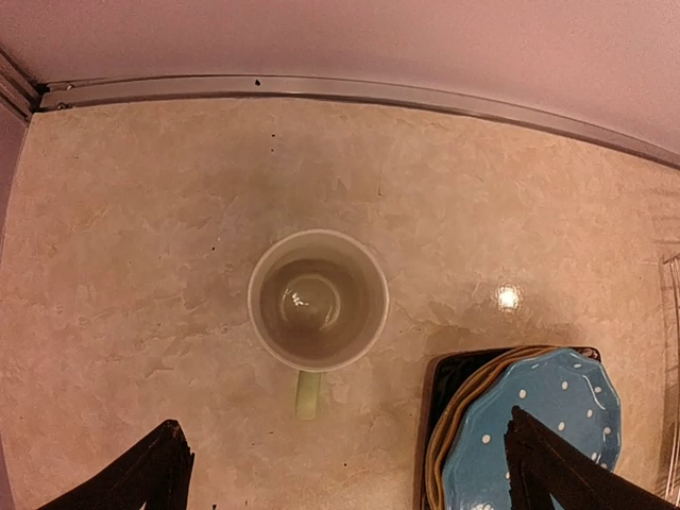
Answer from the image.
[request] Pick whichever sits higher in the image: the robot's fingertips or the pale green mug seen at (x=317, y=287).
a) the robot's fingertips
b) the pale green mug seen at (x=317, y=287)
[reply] b
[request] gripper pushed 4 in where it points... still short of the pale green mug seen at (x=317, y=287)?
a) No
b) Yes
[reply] b
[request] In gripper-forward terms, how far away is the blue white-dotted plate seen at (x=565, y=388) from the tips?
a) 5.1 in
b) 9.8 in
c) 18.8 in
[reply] a
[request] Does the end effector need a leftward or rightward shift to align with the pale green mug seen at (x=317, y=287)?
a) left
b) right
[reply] a
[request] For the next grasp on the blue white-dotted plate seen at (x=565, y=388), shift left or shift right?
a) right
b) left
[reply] a
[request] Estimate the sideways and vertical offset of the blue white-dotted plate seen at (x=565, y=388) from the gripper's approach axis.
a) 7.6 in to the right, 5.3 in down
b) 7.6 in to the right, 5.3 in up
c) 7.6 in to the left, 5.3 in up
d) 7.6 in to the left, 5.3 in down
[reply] a
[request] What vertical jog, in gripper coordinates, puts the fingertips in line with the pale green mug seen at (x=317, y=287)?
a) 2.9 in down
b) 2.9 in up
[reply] a
